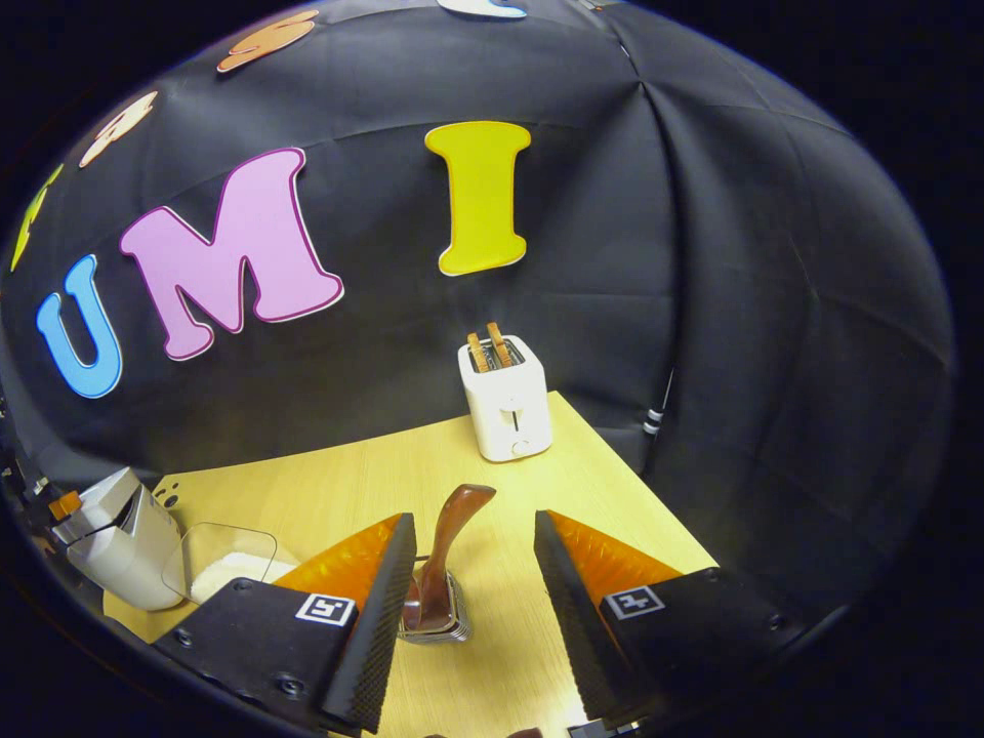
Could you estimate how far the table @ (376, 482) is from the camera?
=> Estimated at 52 centimeters.
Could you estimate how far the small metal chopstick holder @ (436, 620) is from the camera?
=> Estimated at 20 centimeters.
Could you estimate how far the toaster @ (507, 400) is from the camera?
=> Estimated at 45 centimeters.
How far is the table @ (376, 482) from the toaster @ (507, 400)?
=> About 28 centimeters.
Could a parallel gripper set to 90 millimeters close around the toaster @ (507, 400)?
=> No.
